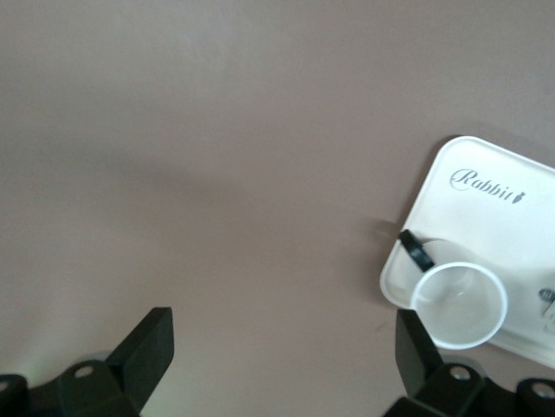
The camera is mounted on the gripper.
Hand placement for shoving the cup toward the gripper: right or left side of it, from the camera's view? right
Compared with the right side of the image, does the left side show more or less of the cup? less
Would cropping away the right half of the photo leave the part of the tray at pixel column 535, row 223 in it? no
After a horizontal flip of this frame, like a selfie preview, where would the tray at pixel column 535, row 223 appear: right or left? left
